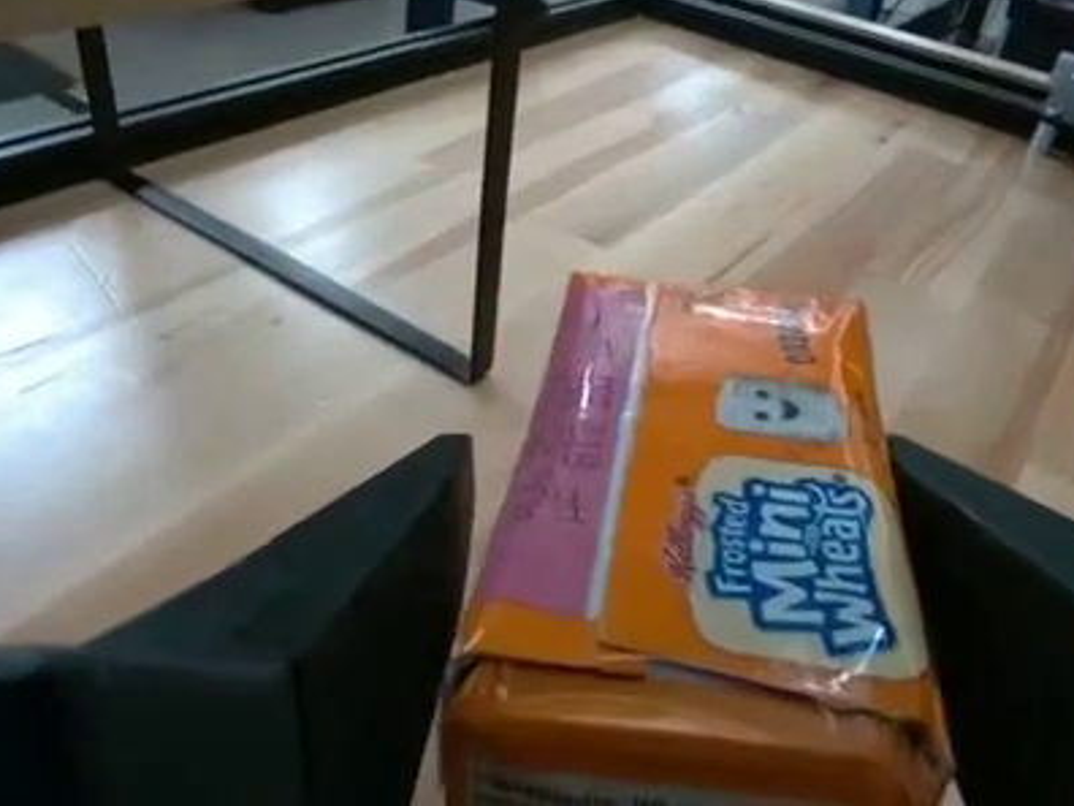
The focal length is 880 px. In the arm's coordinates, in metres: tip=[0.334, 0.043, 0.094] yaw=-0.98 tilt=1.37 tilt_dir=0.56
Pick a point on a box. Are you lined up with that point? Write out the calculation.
Box: pixel (709, 563)
Where the gripper would land if lowered straight down: (680, 478)
Offset right in the image: about -0.003 m
Offset up in the image: about -0.027 m
Image right, in the arm's axes = (cos(yaw), sin(yaw)) = (cos(-0.98), sin(-0.98)) = (0.557, -0.830)
Image up, in the arm's axes = (-sin(yaw), cos(yaw)) = (0.830, 0.557)
Move = offset right * image right + offset up * image up = -0.003 * (0.557, -0.830) + (-0.027) * (0.830, 0.557) = (-0.024, -0.013) m
Target = tip + move = (0.334, 0.043) + (-0.024, -0.013) = (0.310, 0.030) m
Distance to move = sqrt((-0.024)^2 + (-0.013)^2) = 0.027 m
Lined up (within 0.02 m)? 0.027 >= 0.02, so no
